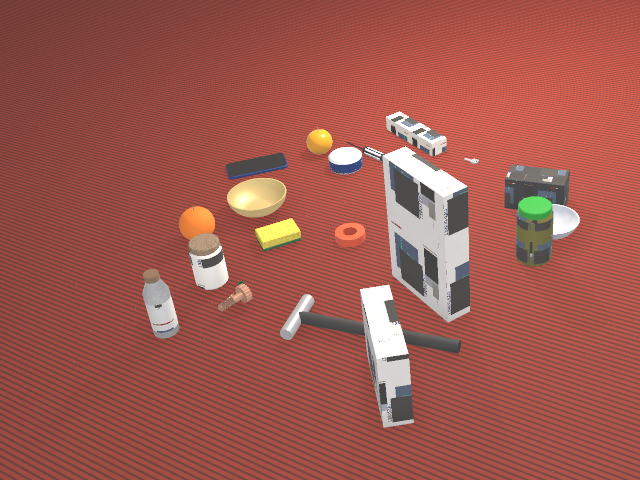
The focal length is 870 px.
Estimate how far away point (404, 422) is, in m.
1.472
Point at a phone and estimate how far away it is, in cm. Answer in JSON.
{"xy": [256, 166], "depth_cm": 222.9}
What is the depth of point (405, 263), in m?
1.735
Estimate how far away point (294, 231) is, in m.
1.937
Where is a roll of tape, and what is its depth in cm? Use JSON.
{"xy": [350, 239], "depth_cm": 190.1}
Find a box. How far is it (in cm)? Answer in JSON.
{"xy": [387, 356], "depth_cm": 138.5}
